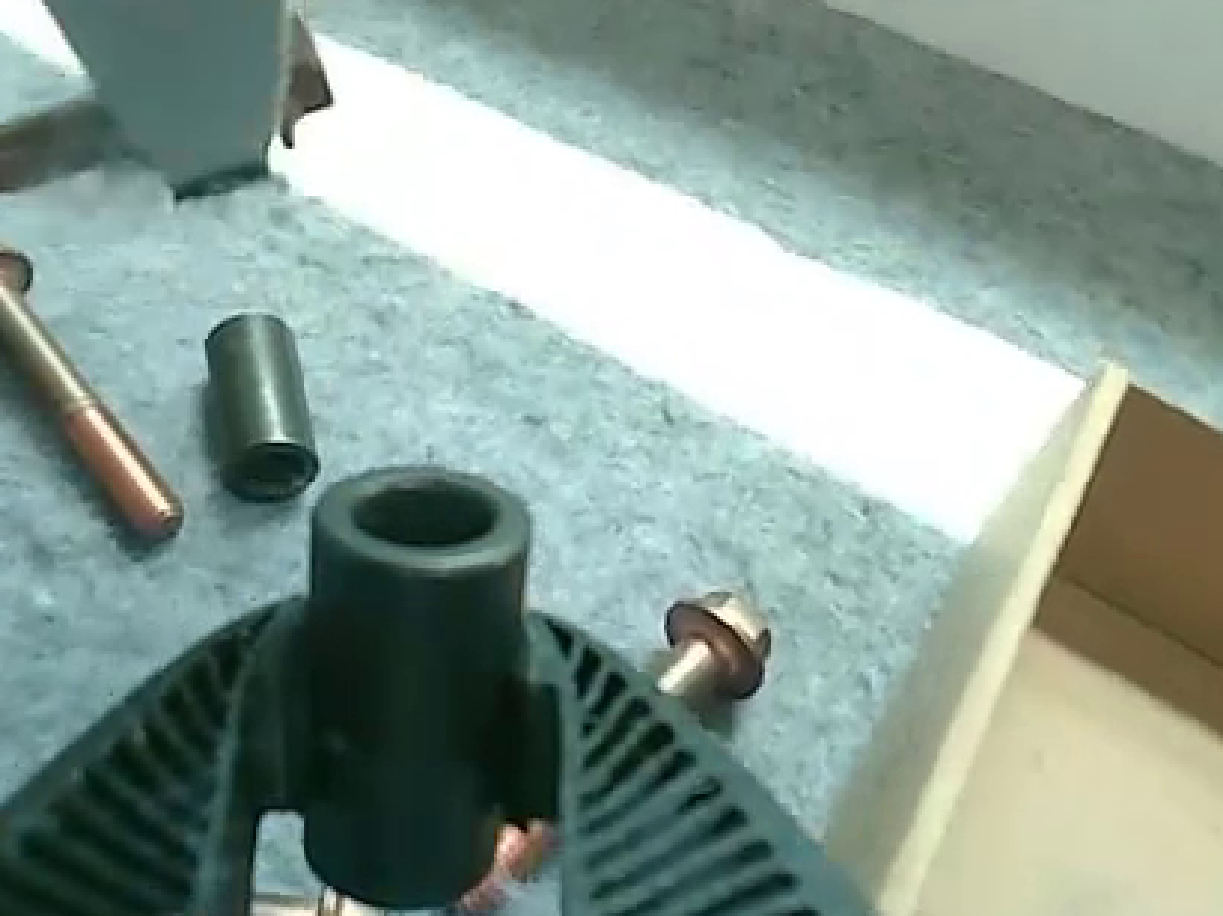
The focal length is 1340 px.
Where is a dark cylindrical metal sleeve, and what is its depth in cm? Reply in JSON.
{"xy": [257, 394], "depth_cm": 24.9}
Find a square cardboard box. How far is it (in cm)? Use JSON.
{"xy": [1117, 816], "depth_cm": 24.0}
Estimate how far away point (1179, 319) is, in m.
0.355
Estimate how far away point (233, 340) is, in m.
0.258
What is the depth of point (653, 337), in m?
0.307
